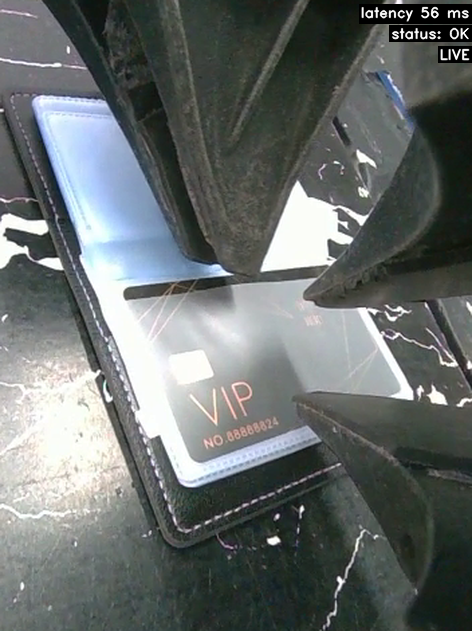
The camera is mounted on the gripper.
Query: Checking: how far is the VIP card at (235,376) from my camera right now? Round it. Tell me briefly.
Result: Somewhere near 16 centimetres.
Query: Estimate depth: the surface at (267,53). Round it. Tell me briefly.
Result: Roughly 13 centimetres.
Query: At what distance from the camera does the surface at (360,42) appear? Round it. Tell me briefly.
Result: Depth: 14 centimetres.
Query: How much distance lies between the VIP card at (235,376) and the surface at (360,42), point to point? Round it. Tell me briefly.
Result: Somewhere around 10 centimetres.
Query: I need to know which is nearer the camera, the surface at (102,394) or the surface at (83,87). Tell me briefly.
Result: The surface at (102,394), it seems.
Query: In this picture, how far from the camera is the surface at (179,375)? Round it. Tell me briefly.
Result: 15 centimetres or so.
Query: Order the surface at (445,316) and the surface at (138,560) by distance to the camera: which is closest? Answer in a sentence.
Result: The surface at (138,560) sits closer.
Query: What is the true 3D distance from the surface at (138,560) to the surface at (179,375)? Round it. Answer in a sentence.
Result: My estimate is 5 centimetres.
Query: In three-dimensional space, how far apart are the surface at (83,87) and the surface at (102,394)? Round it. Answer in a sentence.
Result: I get 13 centimetres.
